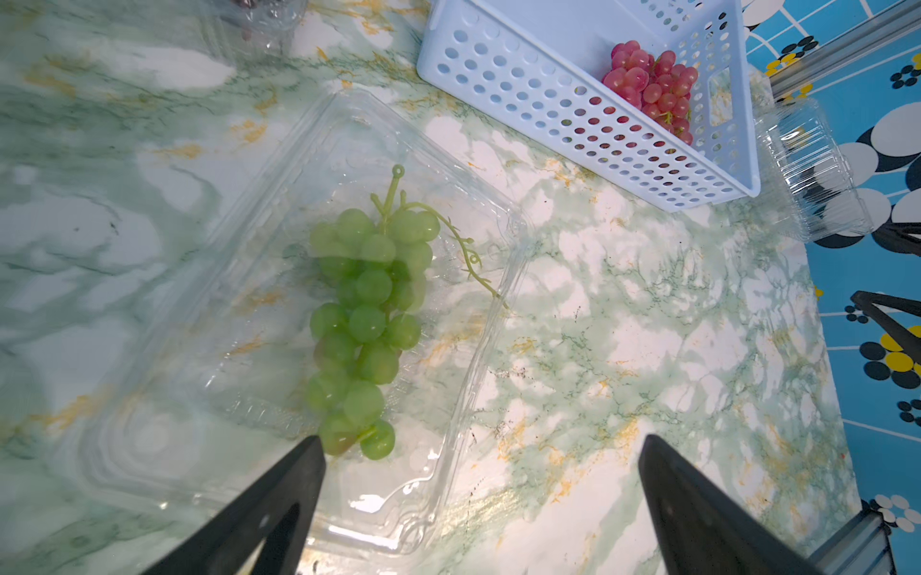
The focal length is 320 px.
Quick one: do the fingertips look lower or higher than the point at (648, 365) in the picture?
lower

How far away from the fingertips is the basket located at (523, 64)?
roughly 219 mm

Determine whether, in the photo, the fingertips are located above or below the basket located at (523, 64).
below

